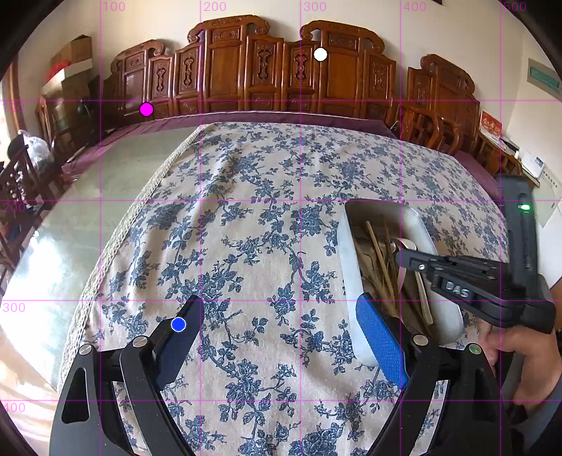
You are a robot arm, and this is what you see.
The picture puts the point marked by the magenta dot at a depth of 111 cm.
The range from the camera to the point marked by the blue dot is 8 cm.
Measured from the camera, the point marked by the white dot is 91 cm away.
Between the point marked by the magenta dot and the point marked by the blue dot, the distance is 166 cm.
